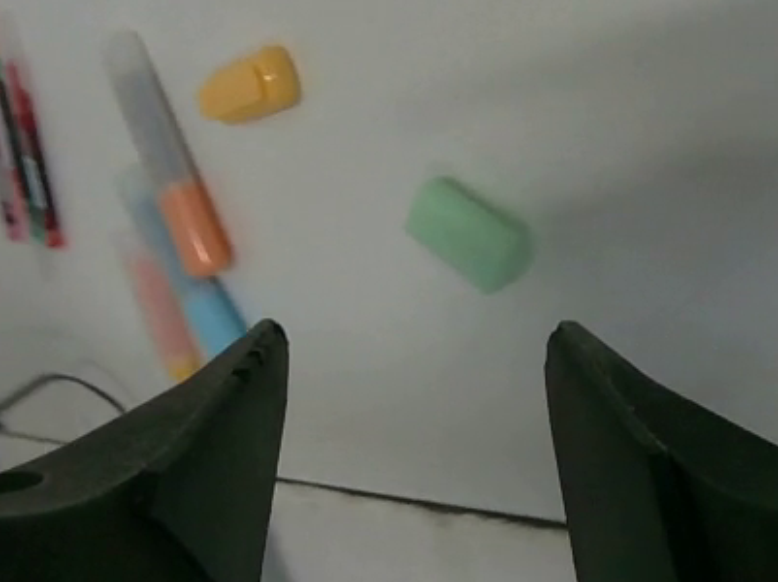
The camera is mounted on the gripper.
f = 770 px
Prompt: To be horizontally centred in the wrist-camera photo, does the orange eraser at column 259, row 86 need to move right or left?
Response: right

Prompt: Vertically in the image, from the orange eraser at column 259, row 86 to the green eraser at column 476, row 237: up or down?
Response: down

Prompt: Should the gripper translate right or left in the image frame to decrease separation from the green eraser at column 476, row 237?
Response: right

